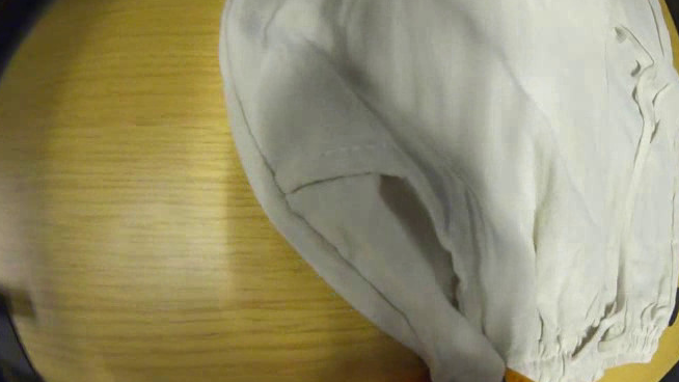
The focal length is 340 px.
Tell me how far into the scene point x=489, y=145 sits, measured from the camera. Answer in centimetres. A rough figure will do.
12 centimetres
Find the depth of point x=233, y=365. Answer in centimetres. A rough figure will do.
10 centimetres
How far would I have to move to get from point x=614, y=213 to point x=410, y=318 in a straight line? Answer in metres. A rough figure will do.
0.15 metres
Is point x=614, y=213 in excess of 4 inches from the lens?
yep
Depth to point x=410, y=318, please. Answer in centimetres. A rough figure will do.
10 centimetres
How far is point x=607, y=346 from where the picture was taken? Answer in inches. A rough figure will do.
6 inches
